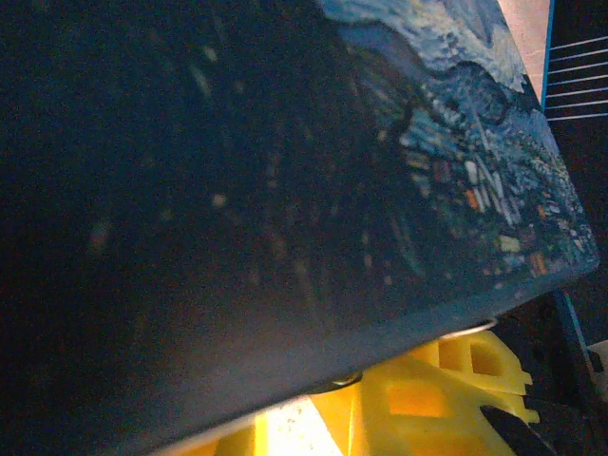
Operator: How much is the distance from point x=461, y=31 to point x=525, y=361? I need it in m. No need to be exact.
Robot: Roughly 0.10 metres in a straight line.
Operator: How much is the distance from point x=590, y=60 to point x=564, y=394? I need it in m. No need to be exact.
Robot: Roughly 0.62 metres in a straight line.
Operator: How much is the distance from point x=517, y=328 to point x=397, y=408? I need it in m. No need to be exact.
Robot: Roughly 0.09 metres in a straight line.
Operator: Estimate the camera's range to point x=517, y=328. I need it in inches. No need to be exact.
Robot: About 5 inches.
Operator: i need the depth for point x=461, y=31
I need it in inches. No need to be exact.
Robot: Maybe 3 inches.
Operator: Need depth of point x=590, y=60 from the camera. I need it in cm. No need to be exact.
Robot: Looks like 55 centimetres.
